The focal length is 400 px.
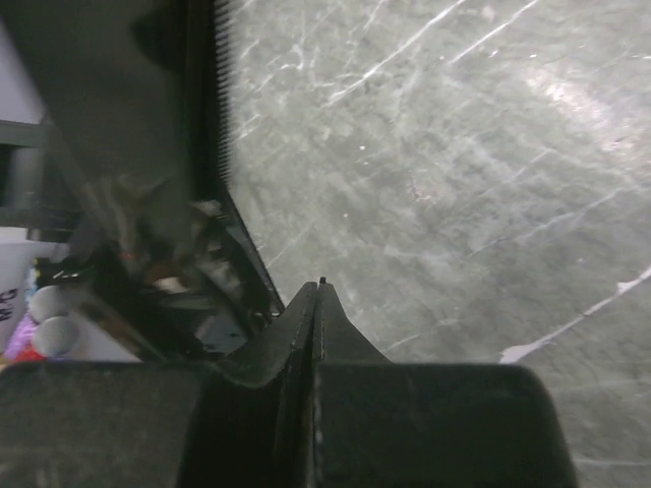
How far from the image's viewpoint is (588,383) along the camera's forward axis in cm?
16.7

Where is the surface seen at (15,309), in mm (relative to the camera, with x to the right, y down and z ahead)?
(-495, 105, 617)

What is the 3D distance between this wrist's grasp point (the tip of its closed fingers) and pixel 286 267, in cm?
14.4

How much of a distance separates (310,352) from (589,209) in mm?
149

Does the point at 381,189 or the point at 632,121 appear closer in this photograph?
the point at 632,121

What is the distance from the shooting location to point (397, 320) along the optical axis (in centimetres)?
22.8

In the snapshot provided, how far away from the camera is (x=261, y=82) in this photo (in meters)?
0.327

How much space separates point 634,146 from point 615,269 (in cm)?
5.1

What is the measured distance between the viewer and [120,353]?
0.448 meters

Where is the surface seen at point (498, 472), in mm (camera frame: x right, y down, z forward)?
(12, 17, 29)

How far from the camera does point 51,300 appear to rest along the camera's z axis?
1.723 feet

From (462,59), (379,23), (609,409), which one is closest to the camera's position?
(609,409)

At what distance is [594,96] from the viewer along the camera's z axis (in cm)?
17.4

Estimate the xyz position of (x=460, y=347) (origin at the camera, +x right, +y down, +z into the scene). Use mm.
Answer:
(65, 54, 204)

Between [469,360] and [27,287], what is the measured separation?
639mm

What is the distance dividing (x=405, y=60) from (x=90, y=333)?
49.8cm

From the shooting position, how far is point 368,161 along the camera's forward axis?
251 millimetres

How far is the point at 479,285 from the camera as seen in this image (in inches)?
7.88

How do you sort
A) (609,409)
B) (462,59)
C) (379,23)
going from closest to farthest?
(609,409), (462,59), (379,23)

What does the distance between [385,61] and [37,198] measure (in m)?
0.236

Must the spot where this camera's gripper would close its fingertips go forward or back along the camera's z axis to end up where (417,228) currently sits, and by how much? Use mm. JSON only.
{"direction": "forward", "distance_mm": 76}

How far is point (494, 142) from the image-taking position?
20.1 cm

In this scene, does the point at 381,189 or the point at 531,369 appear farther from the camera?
the point at 381,189

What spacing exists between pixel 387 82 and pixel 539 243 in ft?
0.436

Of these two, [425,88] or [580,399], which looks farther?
[425,88]

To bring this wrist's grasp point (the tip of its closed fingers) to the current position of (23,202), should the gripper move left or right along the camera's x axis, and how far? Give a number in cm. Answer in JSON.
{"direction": "left", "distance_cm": 18.9}

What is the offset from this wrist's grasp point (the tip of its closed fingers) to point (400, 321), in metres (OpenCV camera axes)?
(0.044, 0.027, 0.078)
